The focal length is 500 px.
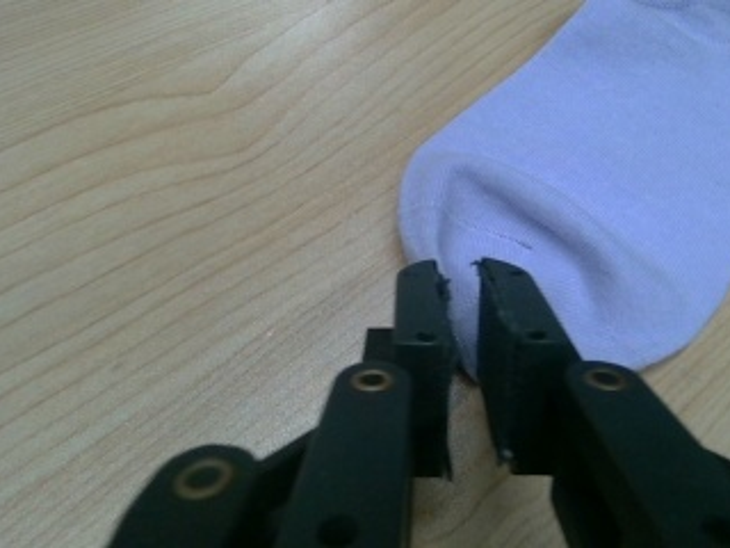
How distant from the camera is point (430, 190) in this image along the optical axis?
0.362 ft

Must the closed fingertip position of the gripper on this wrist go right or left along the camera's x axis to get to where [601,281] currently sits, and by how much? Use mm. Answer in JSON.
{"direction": "right", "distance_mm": 33}

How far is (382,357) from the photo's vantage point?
0.082 meters

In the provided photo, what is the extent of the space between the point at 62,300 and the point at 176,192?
3.6 centimetres

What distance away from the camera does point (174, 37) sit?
0.158 meters

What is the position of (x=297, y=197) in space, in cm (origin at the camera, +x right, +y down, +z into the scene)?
(-1.7, -2.0, 13.0)

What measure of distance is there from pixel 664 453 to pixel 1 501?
0.378 feet

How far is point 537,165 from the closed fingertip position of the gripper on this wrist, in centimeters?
4.5

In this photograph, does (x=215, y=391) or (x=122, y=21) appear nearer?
(x=215, y=391)

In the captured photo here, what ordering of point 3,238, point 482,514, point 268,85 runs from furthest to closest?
1. point 268,85
2. point 3,238
3. point 482,514

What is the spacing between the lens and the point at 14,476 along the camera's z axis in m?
0.102

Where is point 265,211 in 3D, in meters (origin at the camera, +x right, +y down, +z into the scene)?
(-0.025, -0.016, 0.129)

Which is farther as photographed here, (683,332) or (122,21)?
(122,21)

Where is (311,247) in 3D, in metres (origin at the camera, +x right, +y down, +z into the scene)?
(-0.013, -0.006, 0.124)

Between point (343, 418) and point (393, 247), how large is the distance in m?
0.063

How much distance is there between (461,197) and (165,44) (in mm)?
109

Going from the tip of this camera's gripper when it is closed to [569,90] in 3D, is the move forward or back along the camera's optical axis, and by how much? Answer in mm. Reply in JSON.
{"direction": "forward", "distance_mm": 32}

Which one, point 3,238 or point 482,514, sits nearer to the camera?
point 482,514

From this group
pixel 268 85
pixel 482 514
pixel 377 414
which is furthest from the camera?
pixel 268 85

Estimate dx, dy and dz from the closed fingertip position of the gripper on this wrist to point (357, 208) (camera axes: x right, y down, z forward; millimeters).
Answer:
(-21, -24, 16)

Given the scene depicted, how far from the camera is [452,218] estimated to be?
0.107 meters

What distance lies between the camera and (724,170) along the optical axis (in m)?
0.131

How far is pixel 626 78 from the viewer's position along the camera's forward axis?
5.75 inches

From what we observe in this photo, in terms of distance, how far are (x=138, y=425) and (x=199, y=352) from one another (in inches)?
0.73

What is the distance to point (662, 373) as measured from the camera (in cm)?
10.8

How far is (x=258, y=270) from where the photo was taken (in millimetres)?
121

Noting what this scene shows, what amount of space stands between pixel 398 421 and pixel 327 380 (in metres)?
0.050
